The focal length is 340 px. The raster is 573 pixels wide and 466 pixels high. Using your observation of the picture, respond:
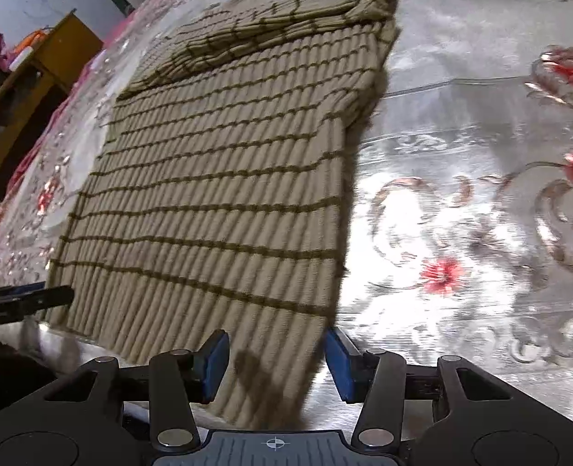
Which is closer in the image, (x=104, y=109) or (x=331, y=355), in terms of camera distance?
(x=331, y=355)

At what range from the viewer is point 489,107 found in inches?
6.88

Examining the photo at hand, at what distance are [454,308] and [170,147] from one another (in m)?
0.271

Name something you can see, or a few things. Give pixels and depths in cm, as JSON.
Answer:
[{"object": "sweater", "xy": [221, 194], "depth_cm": 23.2}, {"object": "wooden cabinet", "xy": [23, 89], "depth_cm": 103.2}]

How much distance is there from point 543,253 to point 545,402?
0.067 m

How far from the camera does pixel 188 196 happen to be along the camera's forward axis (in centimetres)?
25.1

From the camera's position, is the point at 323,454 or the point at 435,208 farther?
the point at 435,208

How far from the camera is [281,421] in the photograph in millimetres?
144

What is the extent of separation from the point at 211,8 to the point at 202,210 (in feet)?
1.578

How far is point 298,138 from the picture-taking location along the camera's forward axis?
22.4cm

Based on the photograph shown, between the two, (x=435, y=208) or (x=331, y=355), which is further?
(x=435, y=208)

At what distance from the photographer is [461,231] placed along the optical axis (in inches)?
6.01

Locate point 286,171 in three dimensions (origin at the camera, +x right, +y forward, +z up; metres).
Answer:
(0.000, 0.214, 0.038)

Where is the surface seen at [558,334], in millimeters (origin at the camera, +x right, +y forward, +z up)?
(118, 108, -41)

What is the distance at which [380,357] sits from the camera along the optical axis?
0.091 meters

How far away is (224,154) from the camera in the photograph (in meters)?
0.252

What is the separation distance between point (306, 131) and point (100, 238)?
0.703ft

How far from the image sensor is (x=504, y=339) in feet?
0.394
